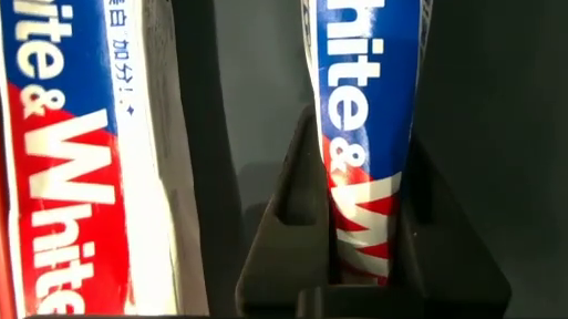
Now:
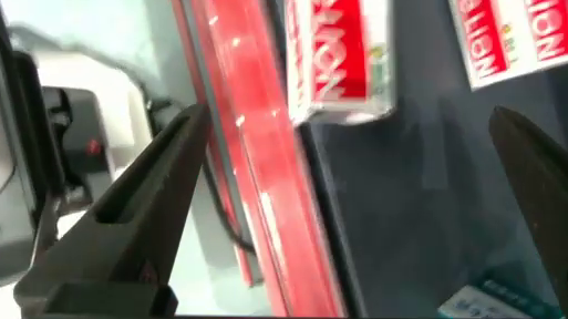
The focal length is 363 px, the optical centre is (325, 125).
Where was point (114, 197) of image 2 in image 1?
on the gripper
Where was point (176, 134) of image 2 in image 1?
on the gripper
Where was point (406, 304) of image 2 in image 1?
out of view
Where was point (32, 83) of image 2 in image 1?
out of view
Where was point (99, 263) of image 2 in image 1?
on the gripper
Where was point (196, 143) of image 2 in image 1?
on the gripper
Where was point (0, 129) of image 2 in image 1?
out of view
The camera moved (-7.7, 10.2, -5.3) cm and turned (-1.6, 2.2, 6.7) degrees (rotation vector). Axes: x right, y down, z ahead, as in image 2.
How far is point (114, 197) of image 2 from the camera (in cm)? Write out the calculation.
Same point in image 1: it moves with the camera, so can't triangulate
Depth ≈ 8.1 cm
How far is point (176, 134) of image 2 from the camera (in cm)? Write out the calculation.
Same point in image 1: it moves with the camera, so can't triangulate
Depth ≈ 10.3 cm
